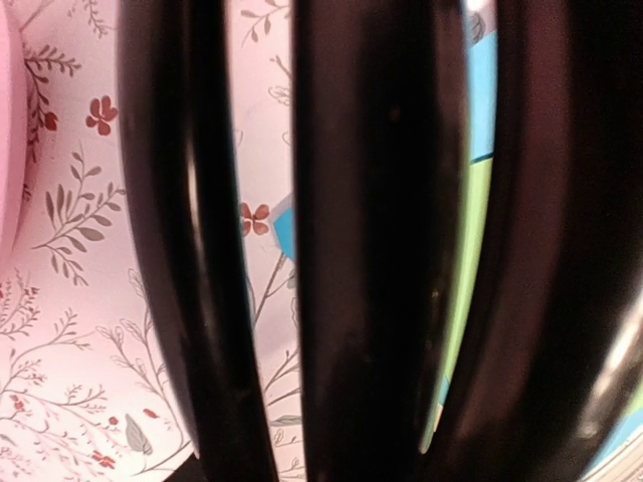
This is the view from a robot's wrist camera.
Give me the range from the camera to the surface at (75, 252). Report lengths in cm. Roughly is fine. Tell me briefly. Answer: It's roughly 13 centimeters from the lens.
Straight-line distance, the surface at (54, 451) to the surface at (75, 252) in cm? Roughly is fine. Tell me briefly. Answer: Roughly 17 centimeters in a straight line.
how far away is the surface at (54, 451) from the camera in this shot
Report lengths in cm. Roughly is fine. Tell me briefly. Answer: Looks like 16 centimeters.
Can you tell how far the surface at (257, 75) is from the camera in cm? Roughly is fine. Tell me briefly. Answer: I'd estimate 11 centimeters.
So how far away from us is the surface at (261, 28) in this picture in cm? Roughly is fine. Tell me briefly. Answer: That's 11 centimeters.
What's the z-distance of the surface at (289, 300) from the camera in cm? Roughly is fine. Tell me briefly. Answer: It's roughly 13 centimeters from the lens.
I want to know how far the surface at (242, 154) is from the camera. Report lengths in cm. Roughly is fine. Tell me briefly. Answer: Maybe 12 centimeters.
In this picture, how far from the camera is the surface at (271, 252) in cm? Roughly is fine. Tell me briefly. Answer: The surface at (271, 252) sits about 13 centimeters away.
